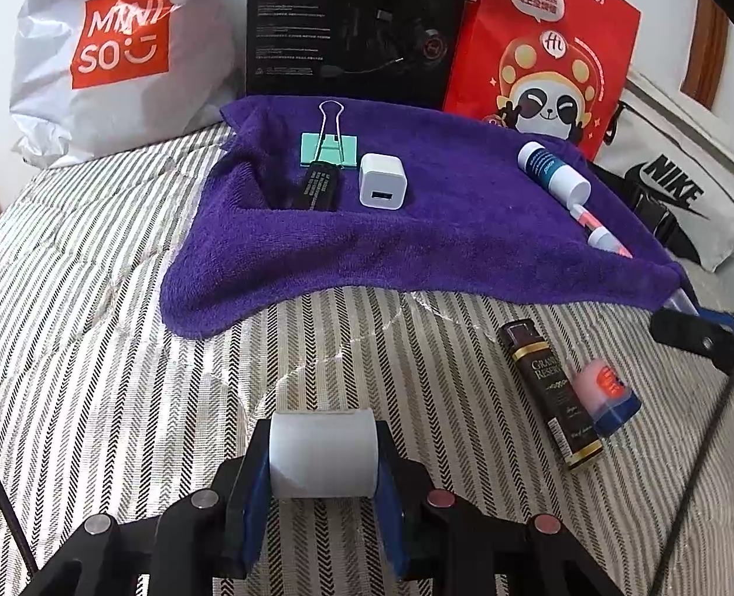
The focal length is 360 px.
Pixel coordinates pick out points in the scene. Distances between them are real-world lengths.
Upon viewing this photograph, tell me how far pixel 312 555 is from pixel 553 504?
0.098 m

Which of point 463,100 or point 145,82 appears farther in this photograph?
point 463,100

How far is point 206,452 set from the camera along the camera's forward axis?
0.359ft

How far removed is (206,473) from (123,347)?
7.2 cm

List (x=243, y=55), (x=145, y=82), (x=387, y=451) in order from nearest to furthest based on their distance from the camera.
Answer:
(x=387, y=451) < (x=145, y=82) < (x=243, y=55)

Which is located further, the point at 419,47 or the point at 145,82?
the point at 419,47

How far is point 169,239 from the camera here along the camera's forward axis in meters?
0.185

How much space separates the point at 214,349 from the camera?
0.140 metres

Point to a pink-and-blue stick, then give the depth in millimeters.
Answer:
[606, 393], 137 millimeters

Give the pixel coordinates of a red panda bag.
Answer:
(544, 50)

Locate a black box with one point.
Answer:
(357,15)

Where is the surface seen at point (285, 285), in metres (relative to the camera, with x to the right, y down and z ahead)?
(-0.038, -0.006, 0.164)

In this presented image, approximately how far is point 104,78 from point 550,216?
381 mm

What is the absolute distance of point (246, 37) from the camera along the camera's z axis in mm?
264

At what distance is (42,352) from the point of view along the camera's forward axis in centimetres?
11.9

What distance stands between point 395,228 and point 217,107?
268mm

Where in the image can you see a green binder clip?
[327,147]

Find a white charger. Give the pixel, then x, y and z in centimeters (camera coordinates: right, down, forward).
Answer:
(381, 182), at (1.0, -7.1, 21.3)

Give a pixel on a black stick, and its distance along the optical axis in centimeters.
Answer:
(318, 188), 21.0 centimeters

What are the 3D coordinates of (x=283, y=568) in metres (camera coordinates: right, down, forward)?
(-0.024, 0.085, 0.087)

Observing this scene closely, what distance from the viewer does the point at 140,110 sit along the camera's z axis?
9.22 inches

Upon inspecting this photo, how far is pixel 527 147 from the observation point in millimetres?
316

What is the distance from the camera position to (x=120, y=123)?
234 millimetres
